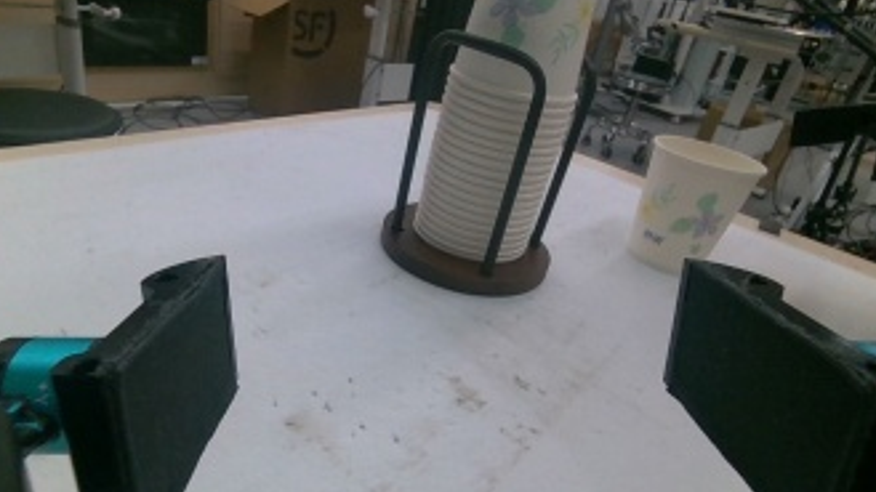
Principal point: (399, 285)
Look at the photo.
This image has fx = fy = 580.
In the camera's frame, with x right, y down, z forward, what is the (x, y, z) position of the single cup in cm? Answer: (19.6, -5.7, 37.4)
